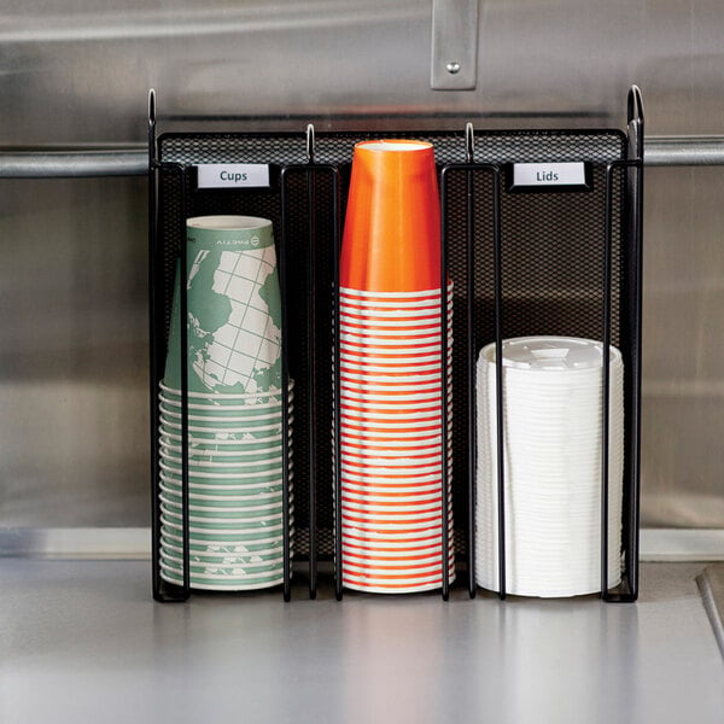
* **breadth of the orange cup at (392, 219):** 0.2 feet
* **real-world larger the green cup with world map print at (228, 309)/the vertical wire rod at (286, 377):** The vertical wire rod
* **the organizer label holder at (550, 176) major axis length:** 0.2 feet
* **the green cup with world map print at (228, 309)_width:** 0.3 feet
